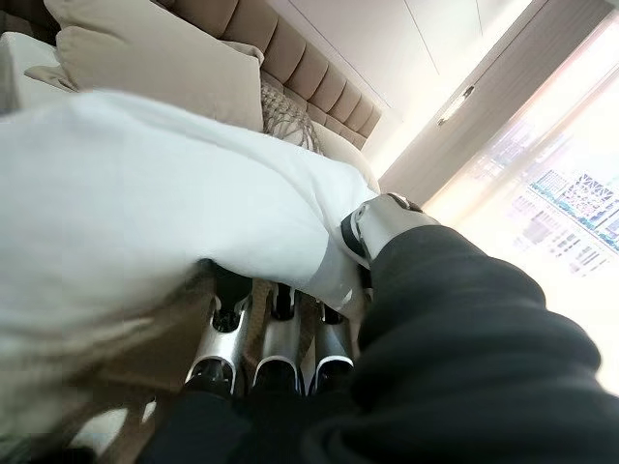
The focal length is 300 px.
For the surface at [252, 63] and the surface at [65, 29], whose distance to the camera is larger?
The surface at [252, 63]
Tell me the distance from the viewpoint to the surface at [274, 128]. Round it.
Around 119 centimetres
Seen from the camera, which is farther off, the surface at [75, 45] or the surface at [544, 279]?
The surface at [544, 279]
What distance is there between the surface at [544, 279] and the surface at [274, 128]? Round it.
Around 196 centimetres
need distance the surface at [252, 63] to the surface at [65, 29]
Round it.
Around 59 centimetres
